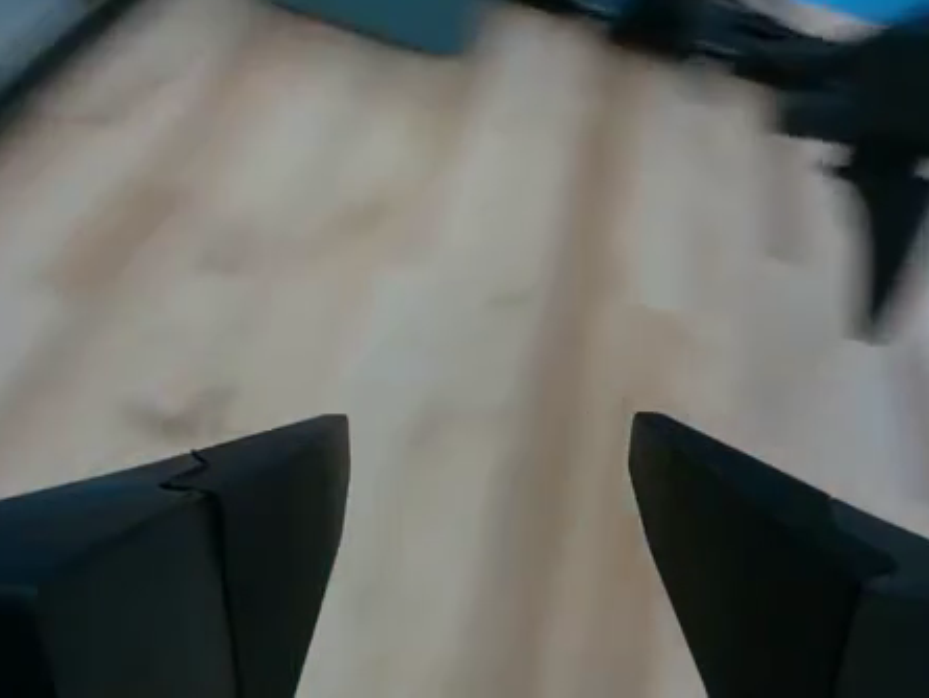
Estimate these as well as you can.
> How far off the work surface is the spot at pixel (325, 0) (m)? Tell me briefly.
Measured up from the work surface, the spot at pixel (325, 0) is at 0.027 metres.
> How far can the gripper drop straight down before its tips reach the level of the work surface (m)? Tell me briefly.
The fingertips are 0.194 metres off the work surface.
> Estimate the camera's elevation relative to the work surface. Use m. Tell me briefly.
The lens's height over the work surface is 0.290 metres.
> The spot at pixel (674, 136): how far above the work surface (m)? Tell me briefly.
Relative to the work surface, the height of the spot at pixel (674, 136) is 0.000 metres.
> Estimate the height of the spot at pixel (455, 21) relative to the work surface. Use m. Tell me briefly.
The spot at pixel (455, 21) is 0.037 metres above the work surface.
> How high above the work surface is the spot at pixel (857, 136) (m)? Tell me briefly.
The spot at pixel (857, 136) is 0.149 metres above the work surface.
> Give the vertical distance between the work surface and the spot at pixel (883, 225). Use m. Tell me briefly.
Measured up from the work surface, the spot at pixel (883, 225) is at 0.129 metres.
